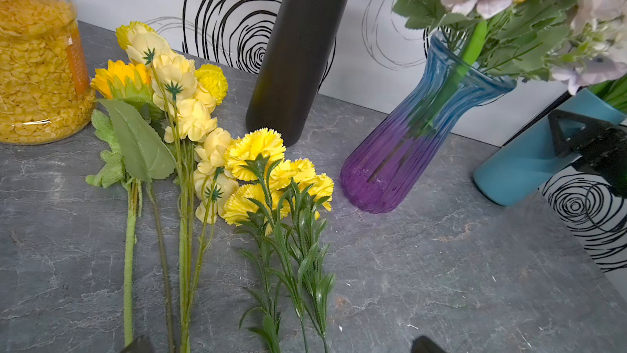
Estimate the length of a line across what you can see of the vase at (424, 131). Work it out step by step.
Actual size ≈ 21.1 cm
Edge pixels: (369, 211), (470, 66)
Size in pixels = √((470 − 369)² + (211 − 66)²) = 177 px
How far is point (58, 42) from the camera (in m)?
0.259
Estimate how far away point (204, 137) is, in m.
0.316
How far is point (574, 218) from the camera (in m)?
0.643
